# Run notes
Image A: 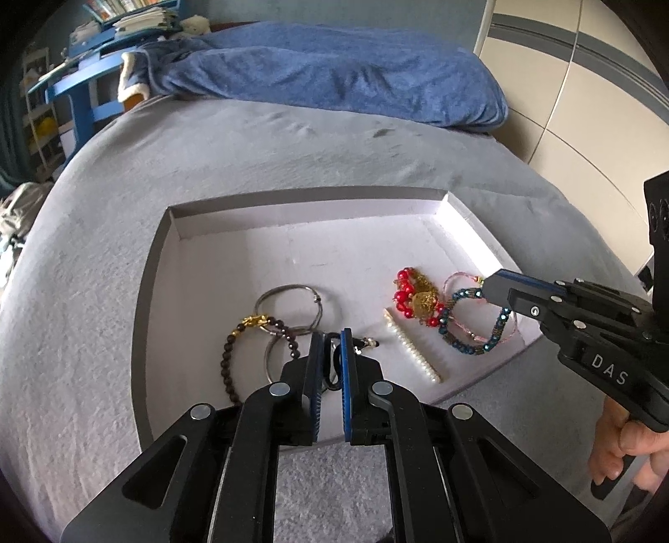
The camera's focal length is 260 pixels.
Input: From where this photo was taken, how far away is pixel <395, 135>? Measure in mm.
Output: 505 millimeters.
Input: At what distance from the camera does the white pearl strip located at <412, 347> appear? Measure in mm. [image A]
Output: 167 millimeters.
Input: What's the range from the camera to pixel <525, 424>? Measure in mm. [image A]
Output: 134 millimeters.
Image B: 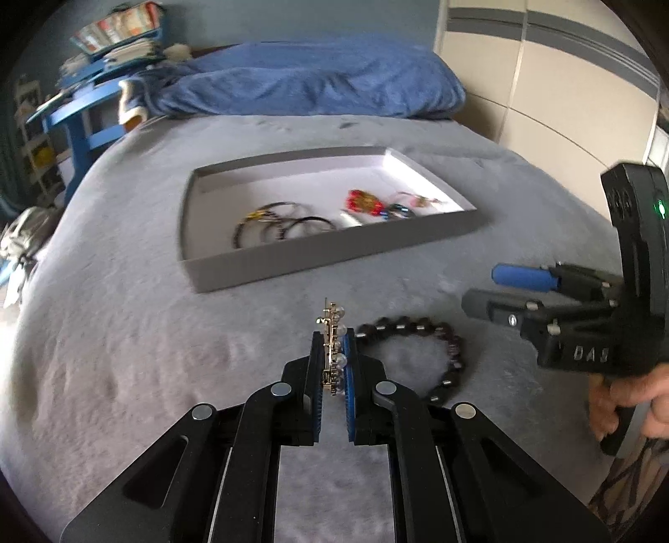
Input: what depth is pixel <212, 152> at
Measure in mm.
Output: 412 millimeters.
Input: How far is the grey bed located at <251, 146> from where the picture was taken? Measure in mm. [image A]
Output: 351 millimeters.
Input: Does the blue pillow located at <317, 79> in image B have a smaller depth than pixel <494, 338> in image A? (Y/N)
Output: N.
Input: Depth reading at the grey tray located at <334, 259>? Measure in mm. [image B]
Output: 215 millimeters.
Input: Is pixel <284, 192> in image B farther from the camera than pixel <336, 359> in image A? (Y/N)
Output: Y.
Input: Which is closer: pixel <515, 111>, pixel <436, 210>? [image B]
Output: Pixel <436, 210>.
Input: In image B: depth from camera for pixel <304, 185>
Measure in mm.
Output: 315 millimeters.
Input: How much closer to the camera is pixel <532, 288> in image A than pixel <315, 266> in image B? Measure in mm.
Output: 102 millimeters.
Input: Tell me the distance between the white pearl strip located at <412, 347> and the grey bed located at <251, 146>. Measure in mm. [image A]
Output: 360 millimeters.
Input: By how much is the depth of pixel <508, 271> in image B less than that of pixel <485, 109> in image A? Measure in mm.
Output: 469 millimeters.
